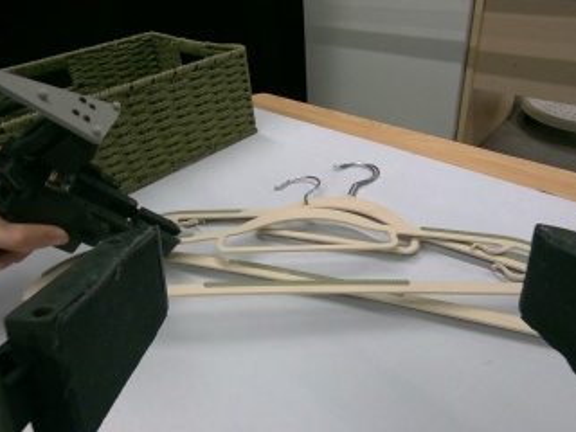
What's the 3D distance the spot at pixel 224,173 to the spot at pixel 263,409? A rough figure will do.
311 mm

Where in the image do you see the basket, and how far from the camera (in mm)? It may not be in the frame, in which case answer not visible.
170,81, 465 mm

Range to the spot at pixel 227,182? A rough figure will do.
476 mm

